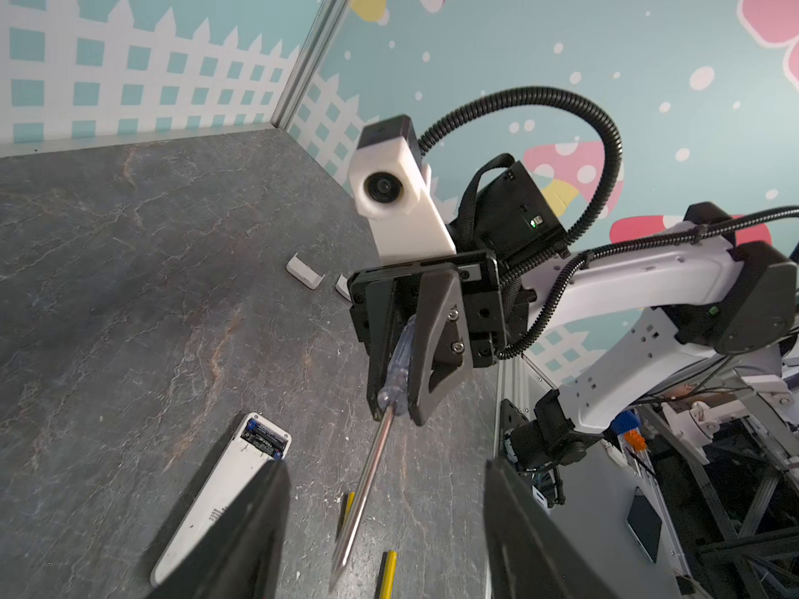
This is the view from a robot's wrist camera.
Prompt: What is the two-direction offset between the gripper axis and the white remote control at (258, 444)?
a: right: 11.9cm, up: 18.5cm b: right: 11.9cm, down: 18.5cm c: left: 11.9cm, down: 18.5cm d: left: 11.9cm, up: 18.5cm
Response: c

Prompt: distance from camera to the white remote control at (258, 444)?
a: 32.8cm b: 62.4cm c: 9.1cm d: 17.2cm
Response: a

